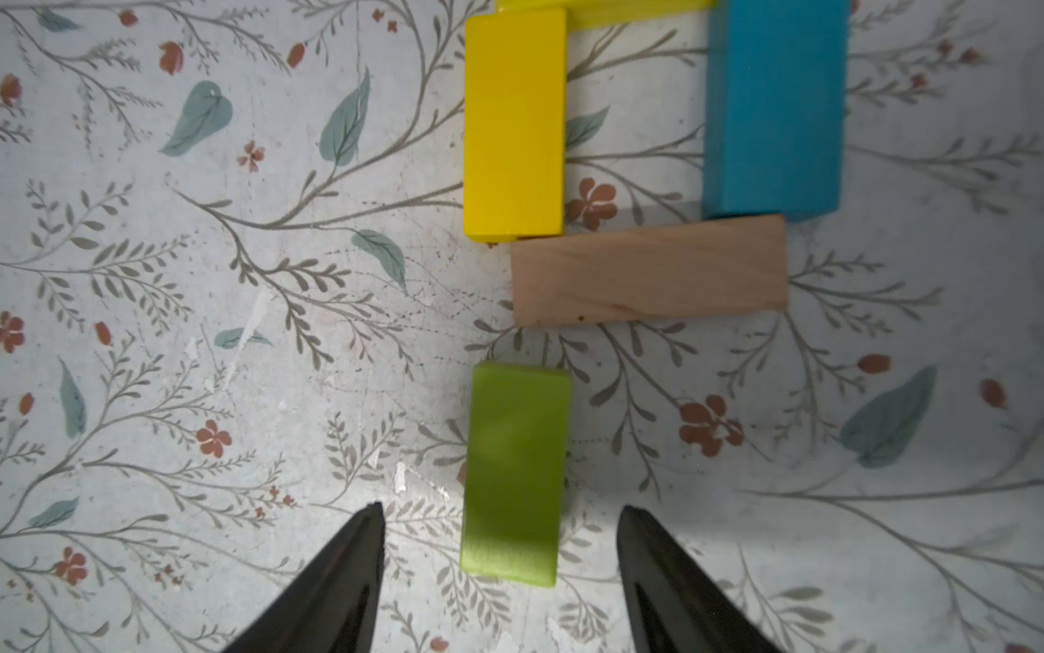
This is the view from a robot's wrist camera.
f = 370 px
Check whether the width of the green block seen at (514, 475) is under 50 mm. True or false?
=> True
Quick check: how far is the yellow block seen at (514, 124) from the tan block seen at (650, 271) (millimetres)? Leave out the unit.
=> 56
What is the true length of the green block seen at (514, 475), not its size in pixels (millimetres)? Leave out the unit.
=> 61
Quick one: depth of the yellow block seen at (514, 124) (millimetres)? Leave out the unit.
=> 107
